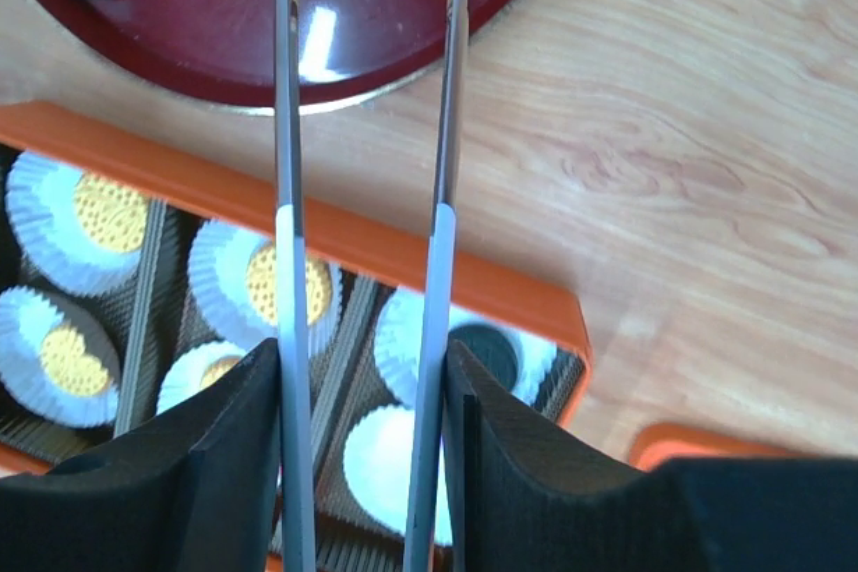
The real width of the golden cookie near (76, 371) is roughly 46 millimeters.
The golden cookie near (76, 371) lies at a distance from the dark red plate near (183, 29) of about 212 millimeters.
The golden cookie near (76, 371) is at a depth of 361 millimeters.
